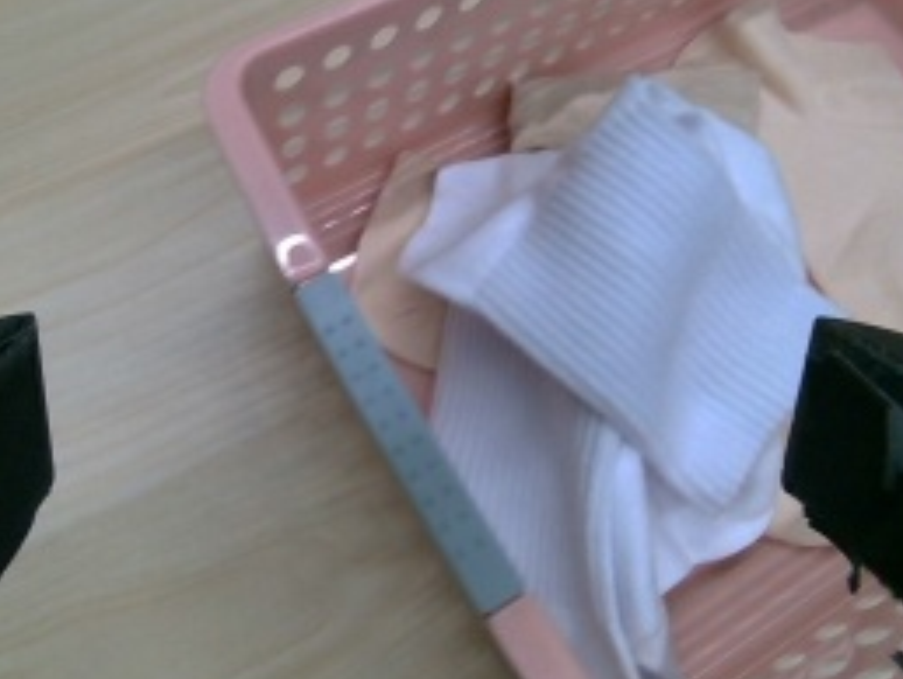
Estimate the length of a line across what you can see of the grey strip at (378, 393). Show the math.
Real size ≈ 7.8 cm
Opposite edges: (311, 280), (504, 604)
Apparent size = √((504 − 311)² + (604 − 280)²) = 377 px
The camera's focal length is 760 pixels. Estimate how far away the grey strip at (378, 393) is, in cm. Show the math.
Distance from the camera = focal length × real size ÷ apparent size = 760 × 7.8 ÷ 377 = 15.7 cm
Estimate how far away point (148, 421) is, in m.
0.243
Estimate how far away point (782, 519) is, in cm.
23.1
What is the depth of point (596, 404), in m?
0.200
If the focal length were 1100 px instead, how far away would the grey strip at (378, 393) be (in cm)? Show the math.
Distance from the camera = focal length × real size ÷ apparent size = 1100 × 7.8 ÷ 377 = 22.8 cm
